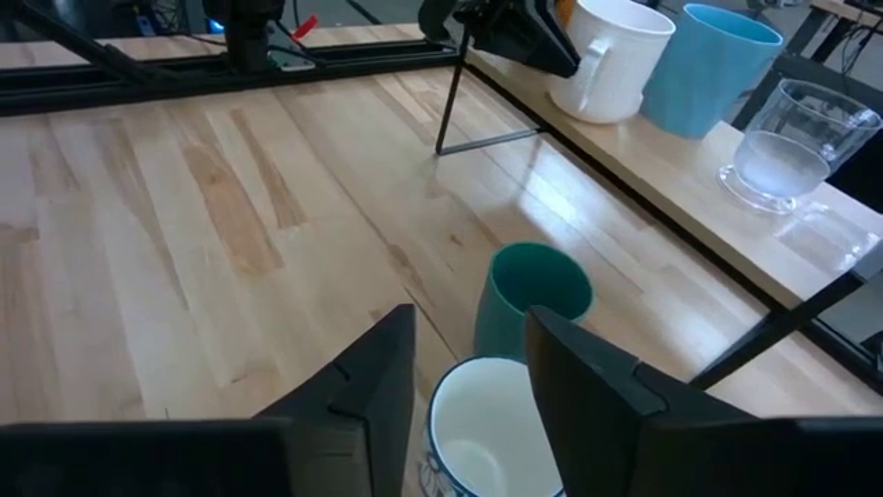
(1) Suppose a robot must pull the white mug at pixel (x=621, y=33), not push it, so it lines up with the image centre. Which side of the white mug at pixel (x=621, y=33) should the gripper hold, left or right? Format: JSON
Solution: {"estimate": "left"}
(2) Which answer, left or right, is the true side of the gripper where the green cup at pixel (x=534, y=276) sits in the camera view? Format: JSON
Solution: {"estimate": "right"}
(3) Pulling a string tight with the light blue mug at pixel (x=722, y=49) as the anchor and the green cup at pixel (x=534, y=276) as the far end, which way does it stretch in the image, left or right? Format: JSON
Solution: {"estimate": "left"}
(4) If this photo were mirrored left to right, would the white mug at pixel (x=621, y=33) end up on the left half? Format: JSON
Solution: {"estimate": "yes"}
